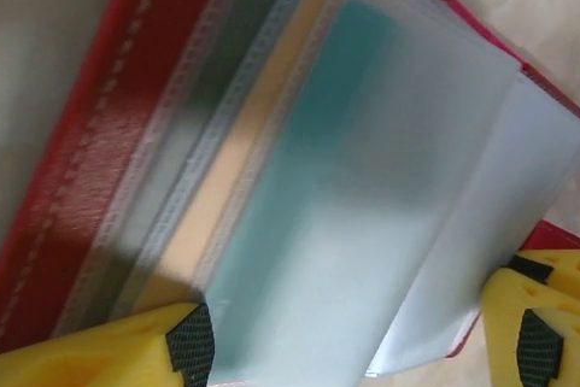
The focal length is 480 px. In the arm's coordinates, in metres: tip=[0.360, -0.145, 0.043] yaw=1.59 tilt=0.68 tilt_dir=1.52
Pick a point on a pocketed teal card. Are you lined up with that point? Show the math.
Pocketed teal card: at (334, 164)
Where the gripper would land if lowered straight down: (315, 278)
Error right in the image ≈ 0.006 m
Error up in the image ≈ 0.028 m
Image right, in the arm's axes = (cos(yaw), sin(yaw)) = (cos(1.59), sin(1.59)) = (-0.019, 1.000)
Image up, in the arm's axes = (-sin(yaw), cos(yaw)) = (-1.000, -0.019)
Move = error right × image right + error up × image up = 0.006 × (-0.019, 1.000) + 0.028 × (-1.000, -0.019) = (-0.028, 0.005) m
Target = tip + move = (0.360, -0.145) + (-0.028, 0.005) = (0.332, -0.140) m
Length of the move = √((-0.028)² + 0.005²) = 0.028 m
Lined up (within 0.02 m)? 0.028 ≥ 0.02, so no
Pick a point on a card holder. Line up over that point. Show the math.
Card holder: at (105, 104)
Where the gripper would land if lowered straight down: (315, 278)
Error right in the image ≈ -0.032 m
Error up in the image ≈ 0.049 m
Image right, in the arm's axes = (cos(yaw), sin(yaw)) = (cos(1.59), sin(1.59)) = (-0.019, 1.000)
Image up, in the arm's axes = (-sin(yaw), cos(yaw)) = (-1.000, -0.019)
Move = error right × image right + error up × image up = -0.032 × (-0.019, 1.000) + 0.049 × (-1.000, -0.019) = (-0.048, -0.033) m
Target = tip + move = (0.360, -0.145) + (-0.048, -0.033) = (0.312, -0.178) m
Length of the move = √((-0.048)² + (-0.033)²) = 0.058 m
Lined up before the move (within 0.02 m)? 0.058 ≥ 0.02, so no
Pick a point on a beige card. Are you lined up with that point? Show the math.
Beige card: at (264, 110)
Where the gripper would land if lowered straight down: (315, 278)
Error right in the image ≈ -0.008 m
Error up in the image ≈ 0.042 m
Image right, in the arm's axes = (cos(yaw), sin(yaw)) = (cos(1.59), sin(1.59)) = (-0.019, 1.000)
Image up, in the arm's axes = (-sin(yaw), cos(yaw)) = (-1.000, -0.019)
Move = error right × image right + error up × image up = -0.008 × (-0.019, 1.000) + 0.042 × (-1.000, -0.019) = (-0.042, -0.009) m
Target = tip + move = (0.360, -0.145) + (-0.042, -0.009) = (0.318, -0.154) m
Length of the move = √((-0.042)² + (-0.009)²) = 0.043 m
Lined up (within 0.02 m)? 0.043 ≥ 0.02, so no
